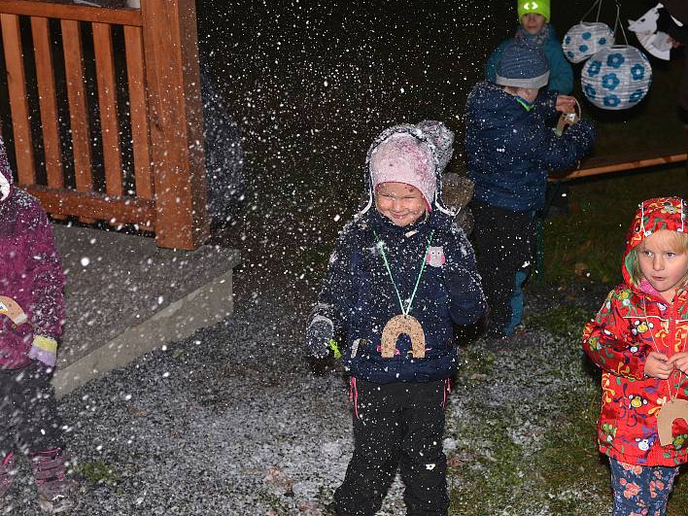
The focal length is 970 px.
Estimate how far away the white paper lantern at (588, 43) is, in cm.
603.9
